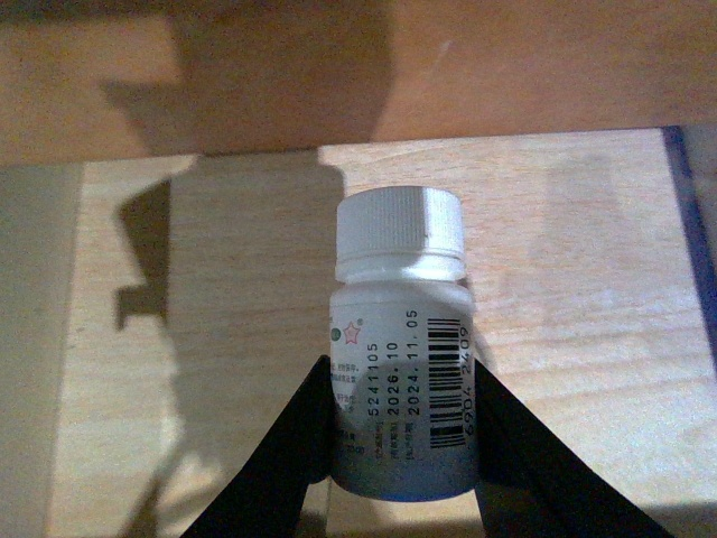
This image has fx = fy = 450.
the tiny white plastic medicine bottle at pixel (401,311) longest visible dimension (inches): 2
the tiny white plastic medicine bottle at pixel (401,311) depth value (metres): 0.08
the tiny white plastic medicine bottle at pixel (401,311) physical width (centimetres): 3
